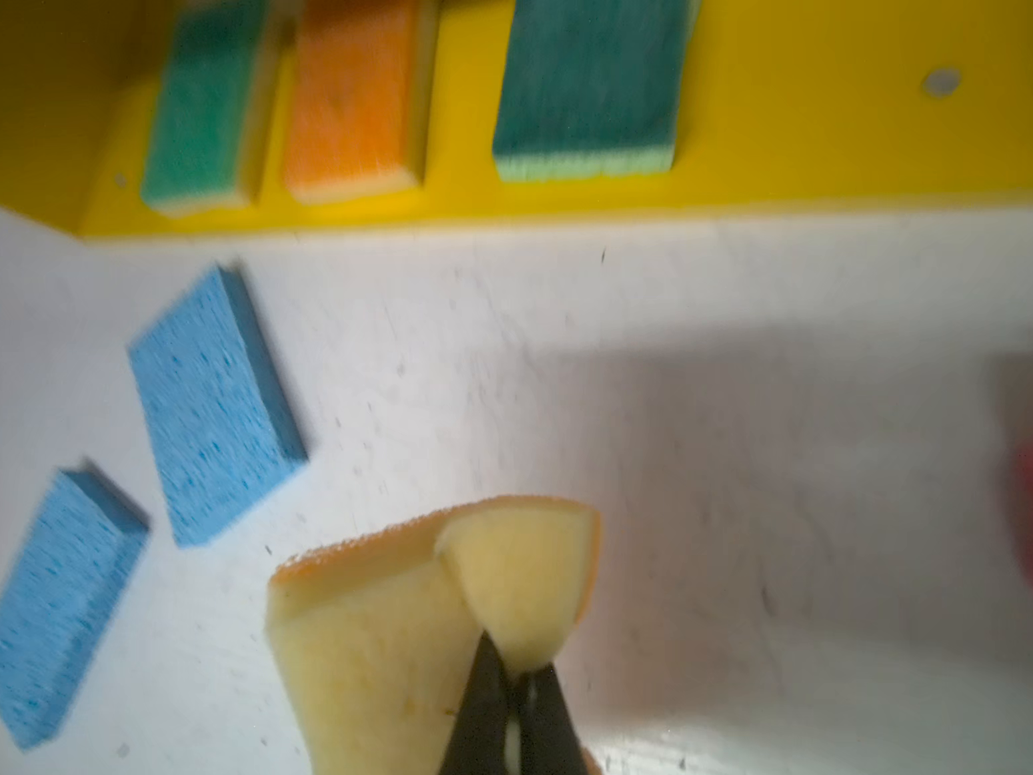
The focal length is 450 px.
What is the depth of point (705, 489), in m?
0.16
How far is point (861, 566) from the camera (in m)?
0.14
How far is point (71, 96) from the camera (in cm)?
29.1
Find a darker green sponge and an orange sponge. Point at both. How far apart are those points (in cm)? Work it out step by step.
Darker green sponge: pixel (589, 84), depth ~ 16.9 cm
Orange sponge: pixel (352, 104), depth ~ 20.6 cm
Offset across the image ~ 10.3 cm
Depth offset = 20.6 - 16.9 = 3.7 cm
Total distance = sqrt(offset across the image**2 + depth offset**2) = sqrt(10.3**2 + 3.7**2) = 10.9 cm
